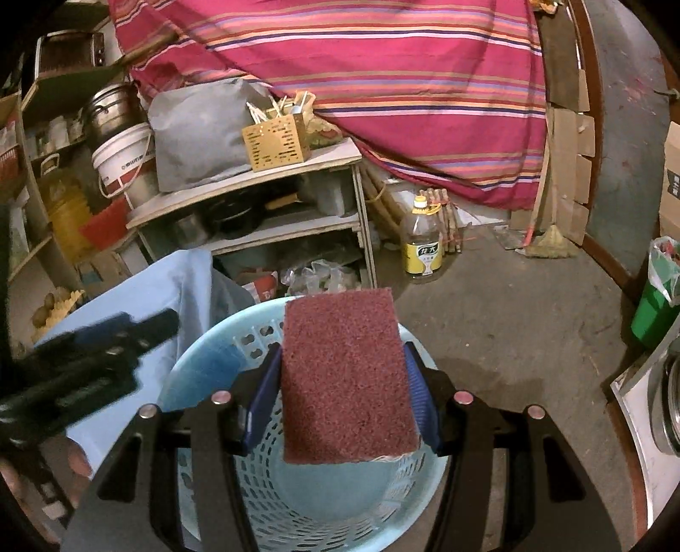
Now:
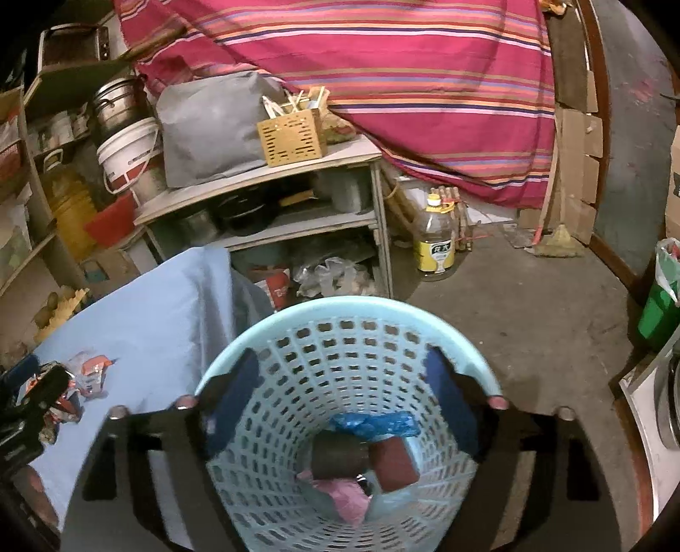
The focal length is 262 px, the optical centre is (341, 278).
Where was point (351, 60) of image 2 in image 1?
[338, 64]
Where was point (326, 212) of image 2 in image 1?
[311, 215]
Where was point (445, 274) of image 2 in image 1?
[433, 276]
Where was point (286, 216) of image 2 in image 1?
[272, 219]
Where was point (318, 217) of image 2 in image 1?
[304, 220]
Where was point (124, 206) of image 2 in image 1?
[118, 210]
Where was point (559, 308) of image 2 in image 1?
[549, 310]
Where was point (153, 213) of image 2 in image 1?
[144, 217]
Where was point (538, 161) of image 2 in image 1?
[528, 161]
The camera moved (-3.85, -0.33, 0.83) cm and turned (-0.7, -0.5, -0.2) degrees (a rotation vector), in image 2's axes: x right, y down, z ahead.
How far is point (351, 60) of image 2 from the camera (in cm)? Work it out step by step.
Same point in image 1: (338, 64)
Lens distortion: too large to triangulate
Depth by eye ≈ 66.9 cm
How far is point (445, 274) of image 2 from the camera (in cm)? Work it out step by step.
Same point in image 1: (433, 276)
Lens distortion: small
Corrected for the turn = (433, 276) rotated by (0.7, 0.5, 0.2) degrees = (436, 273)
Shift in x = 436 - 445 = -9 px, too small to triangulate
Depth by eye ≈ 98.4 cm
